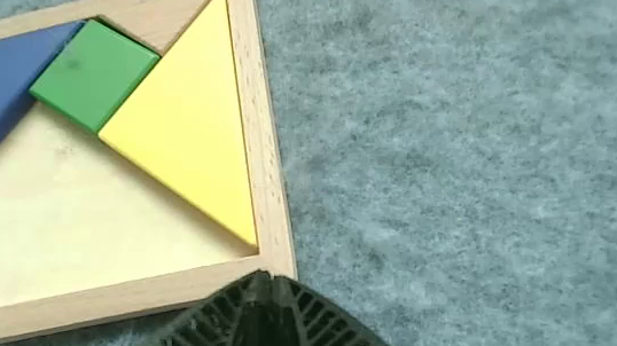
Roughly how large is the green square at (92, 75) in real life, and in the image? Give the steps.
Actual span ≈ 3.4 cm
Opposite edges: (62, 112), (124, 37)
Span in the image = √((124 - 62)² + (112 - 37)²) = 97 px
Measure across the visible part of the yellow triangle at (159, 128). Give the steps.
Actual span ≈ 4.8 cm
Opposite edges: (99, 136), (240, 118)
Span in the image = √((240 - 99)² + (136 - 118)²) = 142 px
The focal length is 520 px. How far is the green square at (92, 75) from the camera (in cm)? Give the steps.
Distance = focal length × actual span / span in the image = 520 × 3.4 / 97 = 18.2 cm
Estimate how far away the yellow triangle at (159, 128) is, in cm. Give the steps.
Distance = focal length × actual span / span in the image = 520 × 4.8 / 142 = 17.6 cm
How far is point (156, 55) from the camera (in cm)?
17.8
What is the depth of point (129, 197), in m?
0.170
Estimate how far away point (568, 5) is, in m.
0.172
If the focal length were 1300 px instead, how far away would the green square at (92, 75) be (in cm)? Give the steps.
Distance = focal length × actual span / span in the image = 1300 × 3.4 / 97 = 45.6 cm
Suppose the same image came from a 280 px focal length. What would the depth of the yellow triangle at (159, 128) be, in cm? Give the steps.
Distance = focal length × actual span / span in the image = 280 × 4.8 / 142 = 9.5 cm
